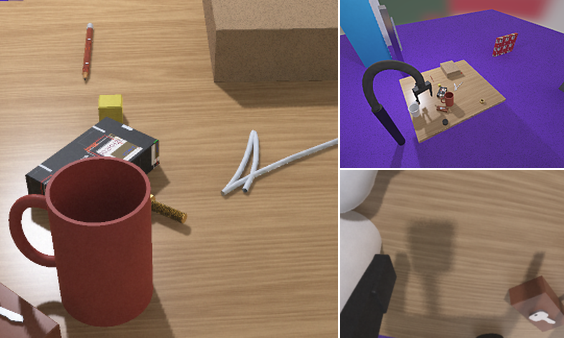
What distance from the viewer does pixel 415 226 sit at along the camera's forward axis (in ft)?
0.61

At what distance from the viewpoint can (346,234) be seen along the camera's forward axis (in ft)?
0.51

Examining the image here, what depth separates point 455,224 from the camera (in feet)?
0.59

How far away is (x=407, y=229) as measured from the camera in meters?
0.19

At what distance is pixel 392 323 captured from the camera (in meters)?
0.32

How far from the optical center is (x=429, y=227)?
18.6cm

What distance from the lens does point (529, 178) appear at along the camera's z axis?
14.7 cm

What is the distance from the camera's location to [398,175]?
6.00 inches
